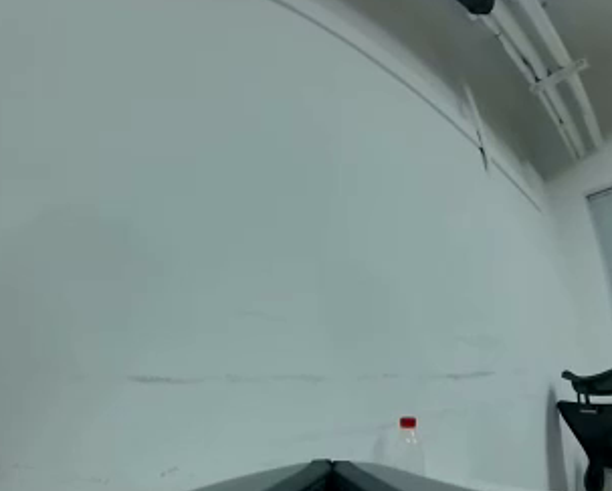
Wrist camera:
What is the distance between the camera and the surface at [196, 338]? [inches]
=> 17 inches
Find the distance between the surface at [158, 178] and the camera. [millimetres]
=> 492 millimetres
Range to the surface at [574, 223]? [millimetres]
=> 1846 millimetres
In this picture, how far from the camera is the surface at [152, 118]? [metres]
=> 0.52 metres
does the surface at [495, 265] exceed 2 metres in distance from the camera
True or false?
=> False
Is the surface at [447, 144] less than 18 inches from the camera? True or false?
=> False
